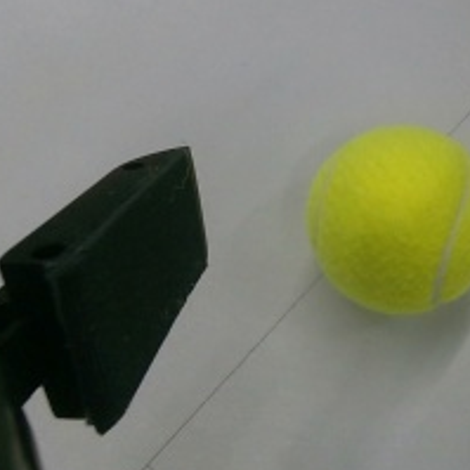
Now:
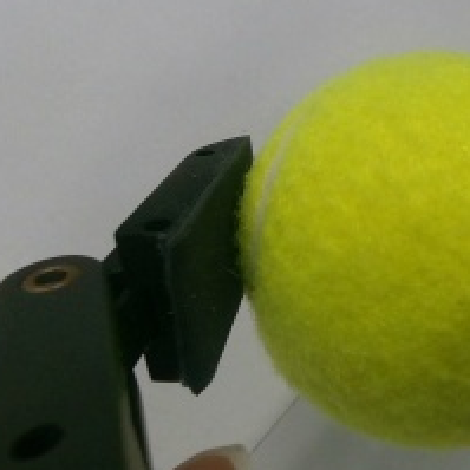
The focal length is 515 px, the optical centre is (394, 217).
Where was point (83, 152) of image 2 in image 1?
[126, 119]
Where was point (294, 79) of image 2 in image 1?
[294, 66]
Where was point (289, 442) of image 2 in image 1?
[290, 333]
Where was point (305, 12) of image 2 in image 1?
[304, 16]
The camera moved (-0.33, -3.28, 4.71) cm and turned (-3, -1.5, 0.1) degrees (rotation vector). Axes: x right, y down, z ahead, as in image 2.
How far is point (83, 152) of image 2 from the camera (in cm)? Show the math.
Match in image 1: (126, 119)
Lens distortion: small
With the camera's turn undone = (126, 119) rotated by (3, 1.5, -0.1) degrees = (140, 93)
Disparity in y = 93 - 152 = -59 px
Pixels from centre = 93 - 217 = -124 px
Depth = (focal length * move down - pixels from centre * move ahead) / disparity = (515 * (-3.28) - (-124) * 4.71) / (-59) = (-1689.2 - (-584.04)) / (-59) = -1105.16 / (-59) = 18.7 cm
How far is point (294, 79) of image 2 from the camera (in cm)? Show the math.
Match in image 1: (294, 66)
Lens distortion: small
With the camera's turn undone = (294, 66) rotated by (3, 1.5, -0.1) degrees = (306, 37)
Disparity in y = 37 - 79 = -42 px
Pixels from centre = 37 - 217 = -180 px
Depth = (focal length * move down - pixels from centre * move ahead) / disparity = (515 * (-3.28) - (-180) * 4.71) / (-42) = (-1689.2 - (-847.8)) / (-42) = -841.4 / (-42) = 20.0 cm
